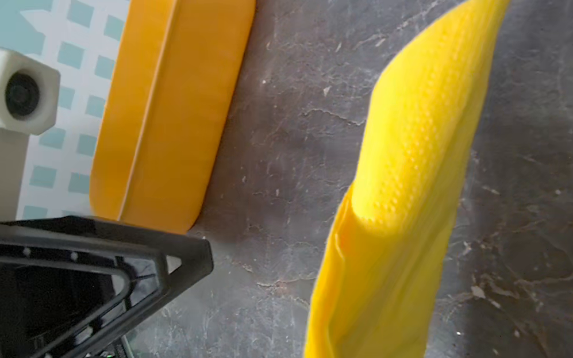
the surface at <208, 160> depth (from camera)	32.4 centimeters.
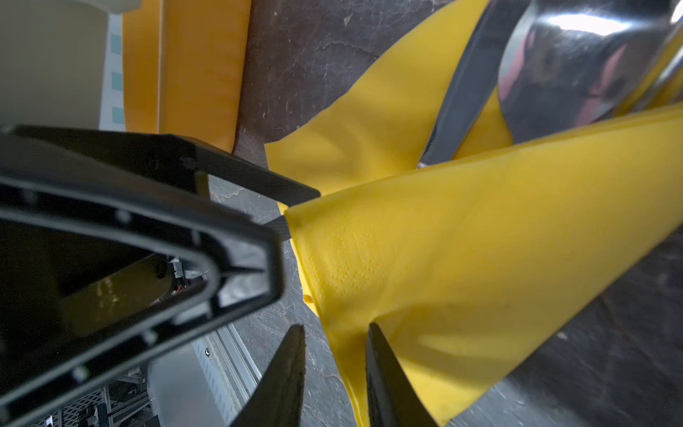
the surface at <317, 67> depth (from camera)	15.2 centimeters.
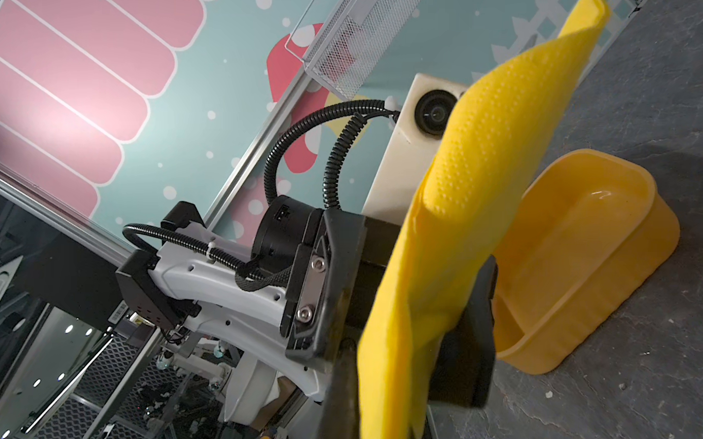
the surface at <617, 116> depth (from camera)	47.3 centimeters.
